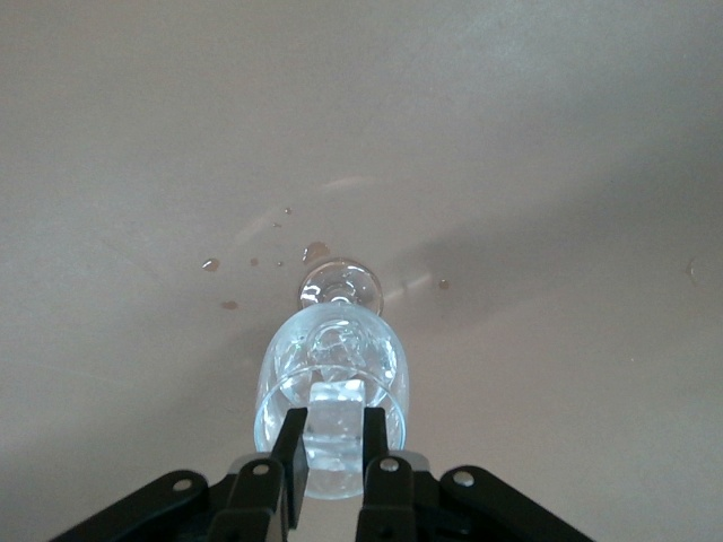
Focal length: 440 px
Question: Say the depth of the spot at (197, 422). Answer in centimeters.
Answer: Approximately 39.7 cm.

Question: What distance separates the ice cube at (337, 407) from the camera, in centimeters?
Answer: The ice cube at (337, 407) sits about 15.7 cm away.

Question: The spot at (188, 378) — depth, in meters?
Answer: About 0.387 m.

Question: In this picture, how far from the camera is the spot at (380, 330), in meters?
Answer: Around 0.196 m.

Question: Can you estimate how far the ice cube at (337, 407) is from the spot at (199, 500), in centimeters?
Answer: Just about 6.0 cm.

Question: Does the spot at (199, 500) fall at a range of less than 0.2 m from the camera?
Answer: Yes

